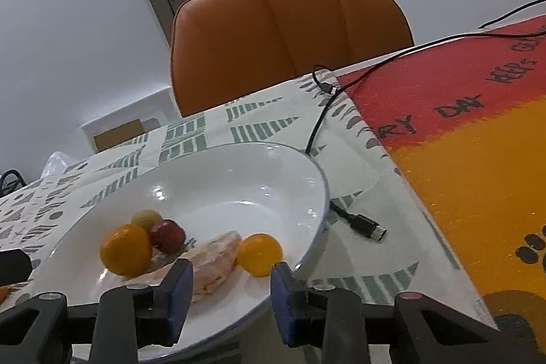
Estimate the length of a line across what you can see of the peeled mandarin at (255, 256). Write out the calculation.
True span ~ 2.4 cm
Opposite edges: (245, 269), (272, 237)
Apparent span = sqrt((272 - 245)**2 + (269 - 237)**2) = 42 px
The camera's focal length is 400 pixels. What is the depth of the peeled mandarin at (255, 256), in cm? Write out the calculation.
Depth = focal length * true span / apparent span = 400 * 2.4 / 42 = 22.9 cm
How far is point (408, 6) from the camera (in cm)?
120.9
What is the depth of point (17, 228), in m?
0.453
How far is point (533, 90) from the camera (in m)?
0.289
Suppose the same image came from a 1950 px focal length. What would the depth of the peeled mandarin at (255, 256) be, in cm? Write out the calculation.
Depth = focal length * true span / apparent span = 1950 * 2.4 / 42 = 111.4 cm
